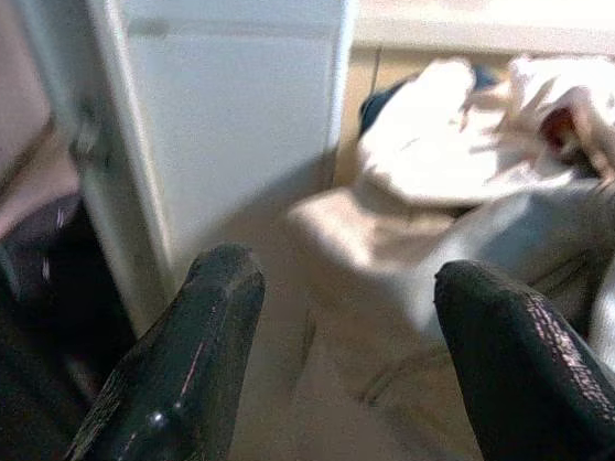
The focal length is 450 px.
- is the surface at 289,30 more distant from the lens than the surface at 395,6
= No
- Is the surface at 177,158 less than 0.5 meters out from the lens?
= Yes
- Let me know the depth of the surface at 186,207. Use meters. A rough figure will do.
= 0.36
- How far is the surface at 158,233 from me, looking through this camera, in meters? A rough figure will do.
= 0.36
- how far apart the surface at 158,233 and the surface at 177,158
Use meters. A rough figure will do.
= 0.07
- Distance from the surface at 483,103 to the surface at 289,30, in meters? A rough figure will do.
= 0.18
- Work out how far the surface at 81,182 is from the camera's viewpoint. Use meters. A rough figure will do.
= 0.33
